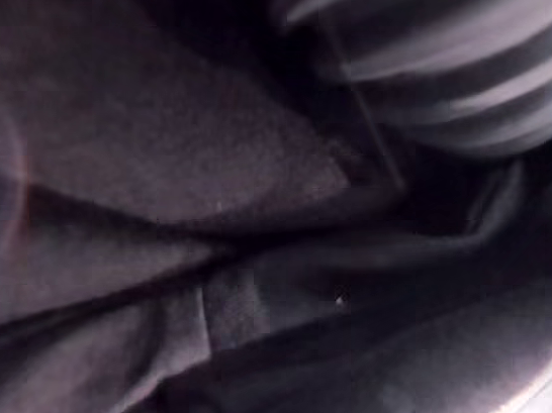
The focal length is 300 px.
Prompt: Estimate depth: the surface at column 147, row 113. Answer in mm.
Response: 68 millimeters.

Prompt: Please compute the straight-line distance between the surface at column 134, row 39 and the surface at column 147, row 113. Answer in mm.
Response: 14 millimeters.

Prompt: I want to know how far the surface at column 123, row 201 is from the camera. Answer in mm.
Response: 74 millimeters.

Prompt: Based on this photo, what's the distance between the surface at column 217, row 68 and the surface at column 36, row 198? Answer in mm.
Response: 50 millimeters.

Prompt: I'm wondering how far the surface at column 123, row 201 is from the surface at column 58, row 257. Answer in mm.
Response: 19 millimeters.

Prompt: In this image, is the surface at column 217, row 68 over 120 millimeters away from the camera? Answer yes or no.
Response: No.

